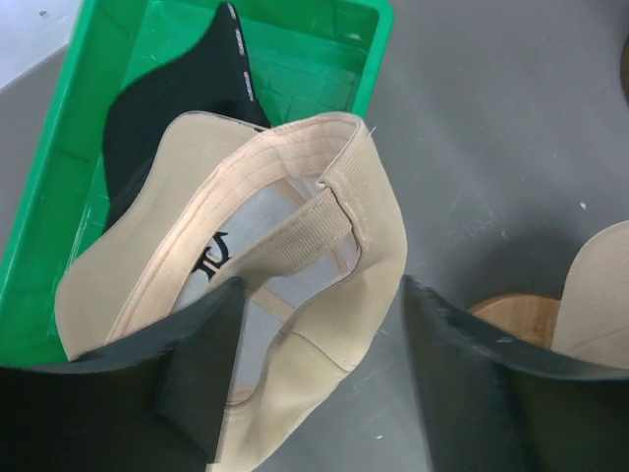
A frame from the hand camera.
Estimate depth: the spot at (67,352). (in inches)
Approximately 8.7 in.
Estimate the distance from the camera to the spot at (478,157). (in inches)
Approximately 13.7 in.
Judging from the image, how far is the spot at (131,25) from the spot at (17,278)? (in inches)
Approximately 9.6 in.
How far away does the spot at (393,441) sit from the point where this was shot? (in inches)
Approximately 13.5 in.
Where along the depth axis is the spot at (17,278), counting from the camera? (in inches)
Approximately 12.2 in.
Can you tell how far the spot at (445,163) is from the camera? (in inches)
Approximately 13.8 in.
